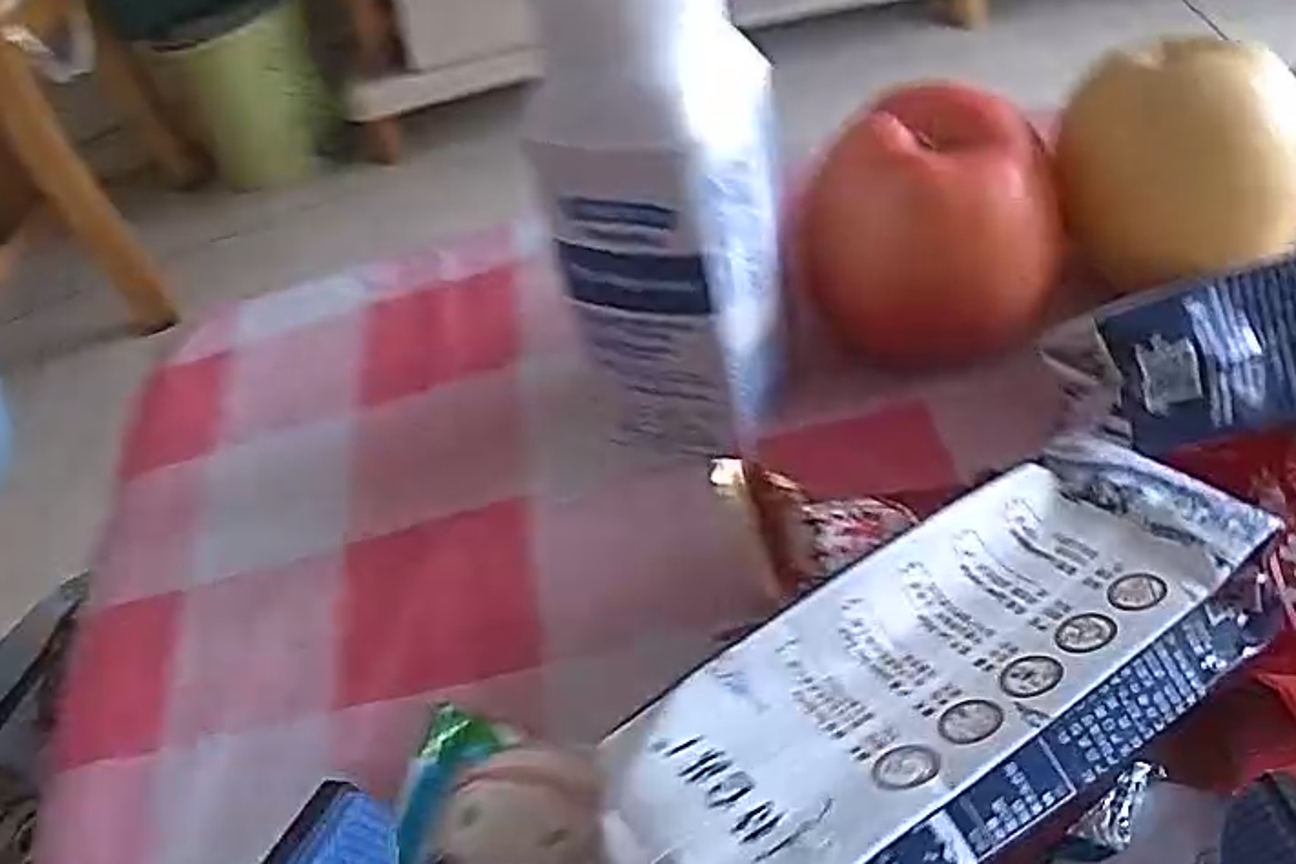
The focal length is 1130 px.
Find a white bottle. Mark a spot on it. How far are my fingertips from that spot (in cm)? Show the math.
Where the fingertips would meet: pixel (815, 780), depth ≈ 13.1 cm
White bottle: pixel (655, 194), depth ≈ 23.7 cm
Forward = object depth − fingertip depth = 23.7 − 13.1 = 10.6 cm
Right of the fingertips ≈ -3.5 cm
Down from the fingertips ≈ -9.8 cm
Distance = √(forward² + right² + down²) = √(10.6² + (-3.5)² + (-9.8)²) = 14.9 cm
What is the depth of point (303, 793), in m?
0.241
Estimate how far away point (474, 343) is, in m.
0.347
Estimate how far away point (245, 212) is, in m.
1.299
